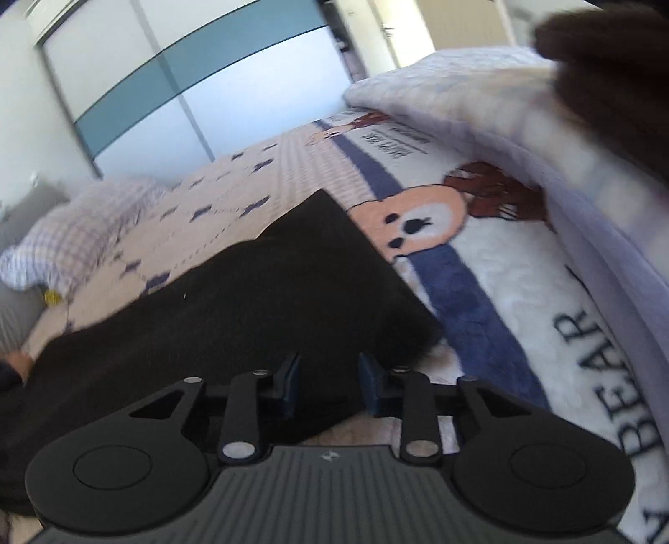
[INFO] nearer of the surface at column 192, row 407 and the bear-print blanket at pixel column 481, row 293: the surface at column 192, row 407
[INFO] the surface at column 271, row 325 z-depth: 0.180 m
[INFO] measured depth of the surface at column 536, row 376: 0.116 m
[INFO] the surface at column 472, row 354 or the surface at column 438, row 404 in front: the surface at column 438, row 404
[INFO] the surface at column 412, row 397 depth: 0.078 m
